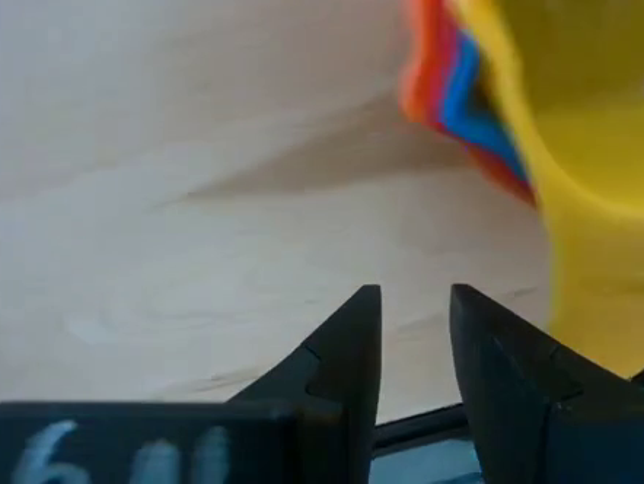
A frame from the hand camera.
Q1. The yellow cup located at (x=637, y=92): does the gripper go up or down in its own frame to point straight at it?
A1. up

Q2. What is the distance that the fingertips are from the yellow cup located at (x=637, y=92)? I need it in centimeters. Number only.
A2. 7.9

